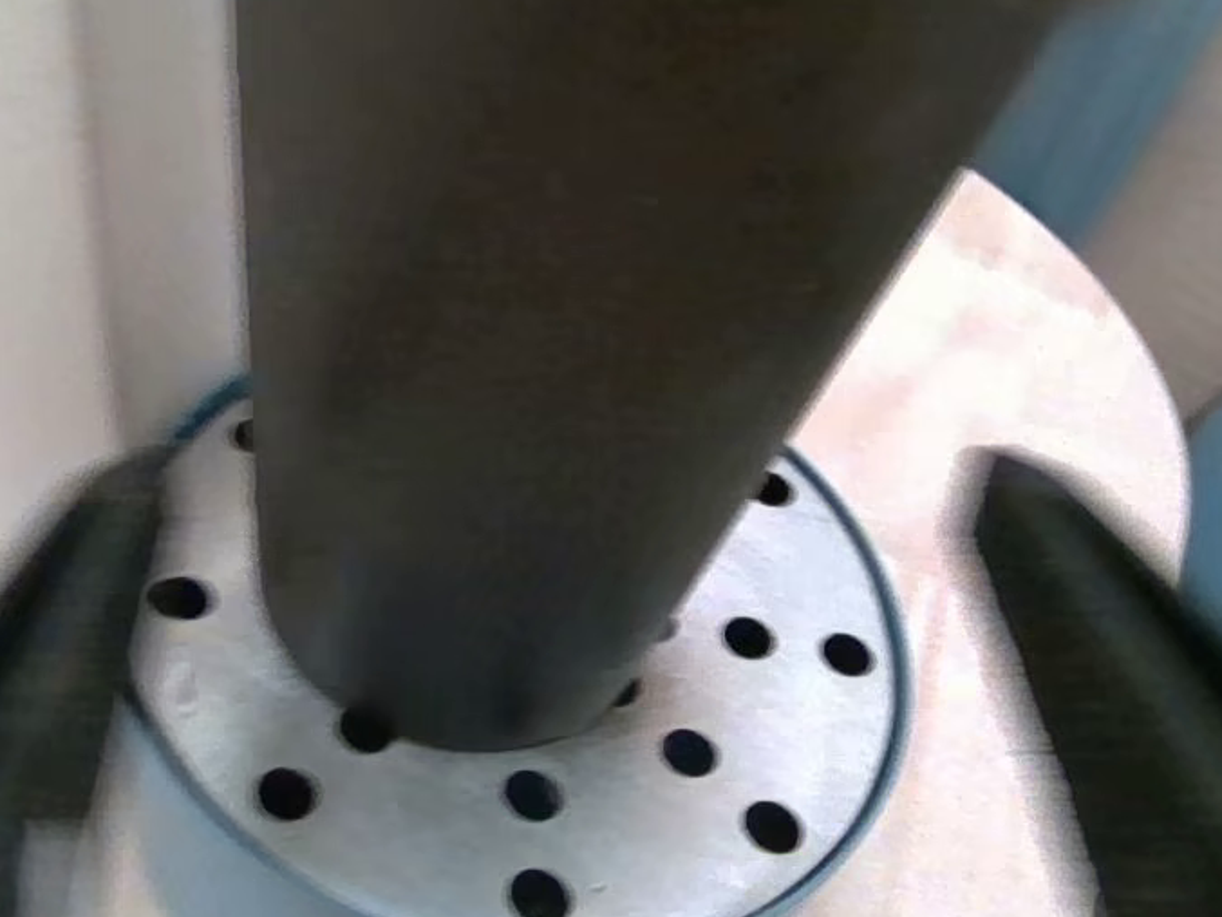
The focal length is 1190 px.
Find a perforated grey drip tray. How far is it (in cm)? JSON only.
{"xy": [483, 914], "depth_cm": 14.9}
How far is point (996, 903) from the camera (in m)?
0.213
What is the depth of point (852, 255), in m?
0.100
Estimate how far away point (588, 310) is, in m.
0.100
